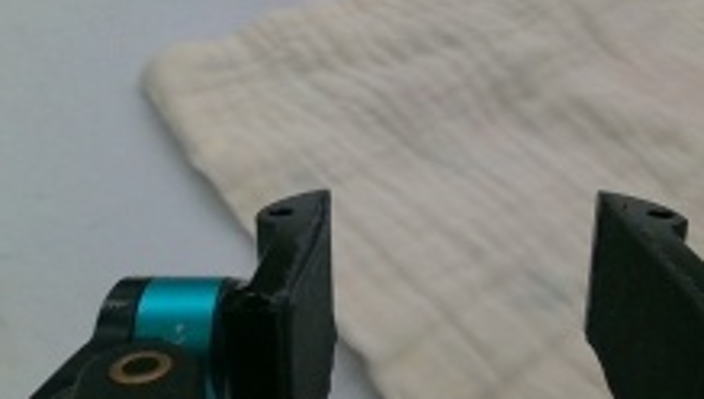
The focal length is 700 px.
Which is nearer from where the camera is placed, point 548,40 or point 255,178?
point 255,178

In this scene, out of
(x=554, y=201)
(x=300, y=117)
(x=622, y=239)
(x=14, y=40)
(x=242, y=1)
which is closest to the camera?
(x=622, y=239)

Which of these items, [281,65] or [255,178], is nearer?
[255,178]

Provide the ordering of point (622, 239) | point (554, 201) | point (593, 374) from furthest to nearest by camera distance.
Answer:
point (554, 201)
point (593, 374)
point (622, 239)

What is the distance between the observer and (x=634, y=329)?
0.291ft

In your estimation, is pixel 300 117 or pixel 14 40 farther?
pixel 14 40

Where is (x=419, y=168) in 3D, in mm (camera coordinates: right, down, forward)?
(21, -9, 215)

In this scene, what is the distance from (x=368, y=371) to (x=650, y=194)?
10.7cm

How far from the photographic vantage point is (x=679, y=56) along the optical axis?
0.850ft

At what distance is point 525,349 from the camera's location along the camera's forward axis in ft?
0.572

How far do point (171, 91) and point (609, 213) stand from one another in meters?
0.171

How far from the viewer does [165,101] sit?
232 millimetres

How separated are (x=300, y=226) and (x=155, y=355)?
2.9 cm

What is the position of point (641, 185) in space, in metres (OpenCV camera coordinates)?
(0.091, -0.005, 0.213)

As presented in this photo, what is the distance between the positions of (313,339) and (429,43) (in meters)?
0.190

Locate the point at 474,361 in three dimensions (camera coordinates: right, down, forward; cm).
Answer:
(3.1, 4.1, 17.2)

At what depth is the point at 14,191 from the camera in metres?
0.205

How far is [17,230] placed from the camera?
7.70 inches

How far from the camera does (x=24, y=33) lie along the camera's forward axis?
253 mm

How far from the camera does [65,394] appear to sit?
2.89 inches

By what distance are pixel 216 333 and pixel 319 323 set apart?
0.016 meters

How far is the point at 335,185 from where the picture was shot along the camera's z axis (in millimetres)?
210

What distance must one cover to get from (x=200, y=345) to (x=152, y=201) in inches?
5.25
